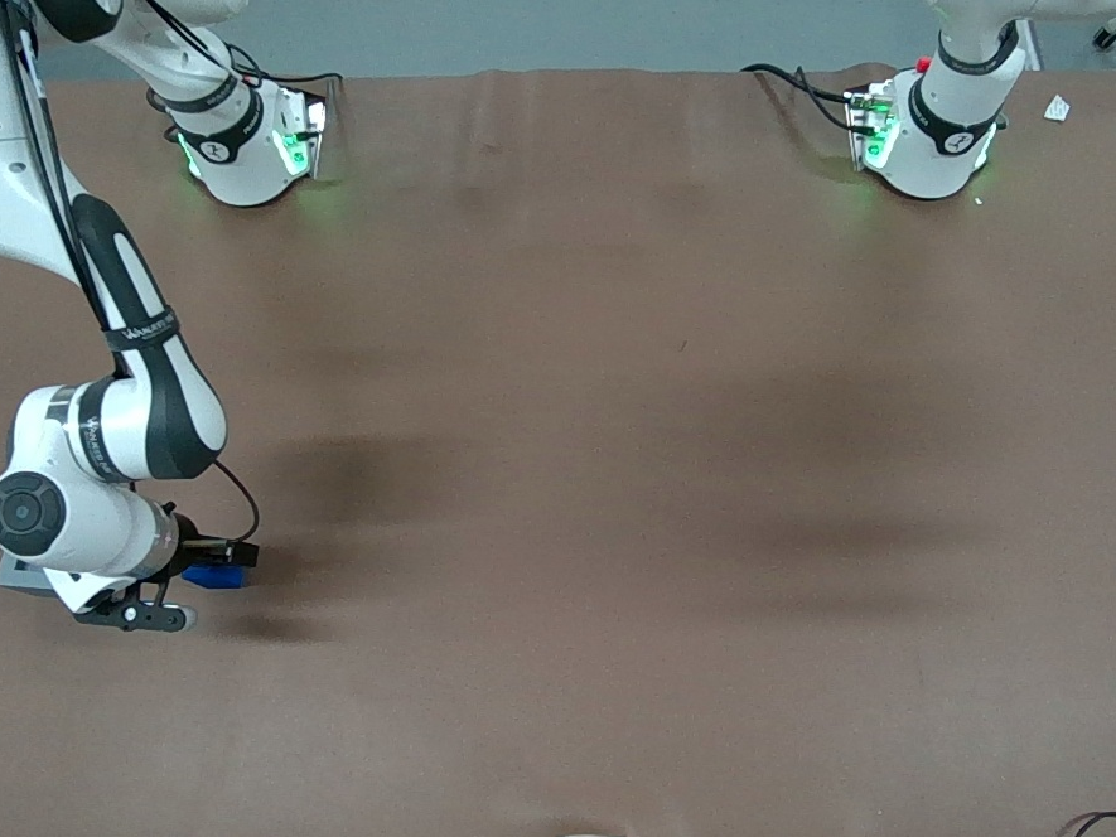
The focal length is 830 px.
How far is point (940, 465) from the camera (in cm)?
112.1
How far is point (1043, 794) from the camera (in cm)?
97.7
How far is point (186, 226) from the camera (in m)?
1.286
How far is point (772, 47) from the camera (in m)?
2.465
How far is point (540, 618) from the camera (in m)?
1.063
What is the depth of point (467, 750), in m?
1.009
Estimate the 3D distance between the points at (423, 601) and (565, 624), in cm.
18.9
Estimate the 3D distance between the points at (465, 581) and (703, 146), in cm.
76.9
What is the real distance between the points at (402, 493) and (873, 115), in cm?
92.7
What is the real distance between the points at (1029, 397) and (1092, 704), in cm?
40.9
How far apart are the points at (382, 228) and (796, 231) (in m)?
0.632
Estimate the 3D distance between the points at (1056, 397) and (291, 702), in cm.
109.7
